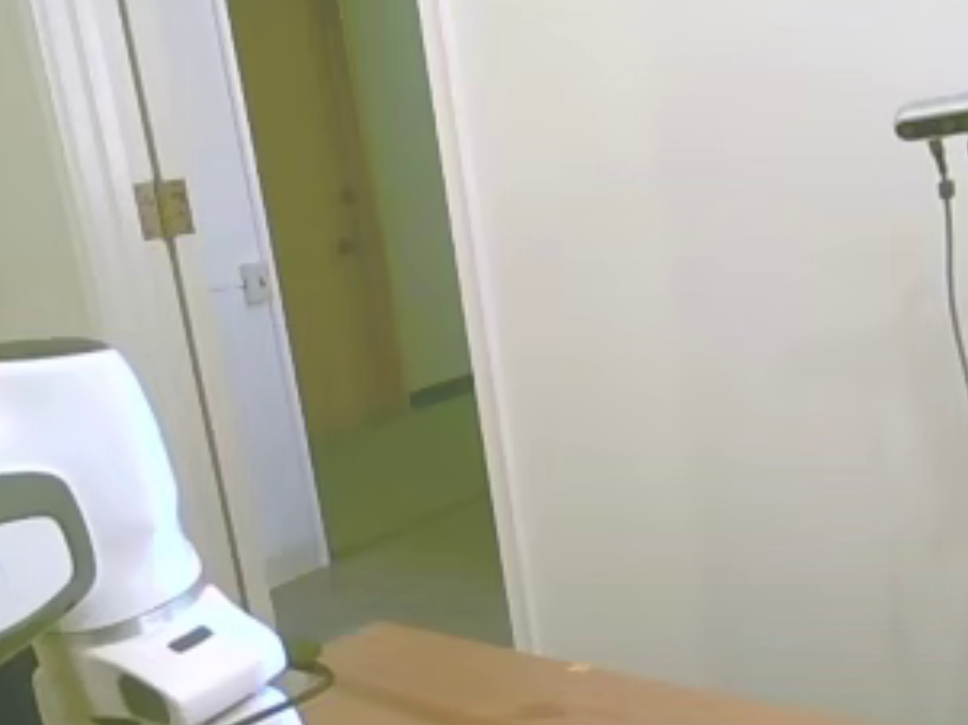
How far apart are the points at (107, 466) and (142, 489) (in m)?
0.021
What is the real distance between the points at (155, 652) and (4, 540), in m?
0.099
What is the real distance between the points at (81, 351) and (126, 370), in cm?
2.4
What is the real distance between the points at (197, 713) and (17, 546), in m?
0.110
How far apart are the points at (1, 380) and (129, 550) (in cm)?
9.6
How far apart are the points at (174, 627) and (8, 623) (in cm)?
9.2
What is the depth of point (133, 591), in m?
0.601
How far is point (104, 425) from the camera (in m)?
0.580
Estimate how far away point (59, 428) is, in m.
0.566
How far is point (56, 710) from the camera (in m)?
0.700
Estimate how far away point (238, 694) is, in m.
0.594
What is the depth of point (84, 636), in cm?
60.0
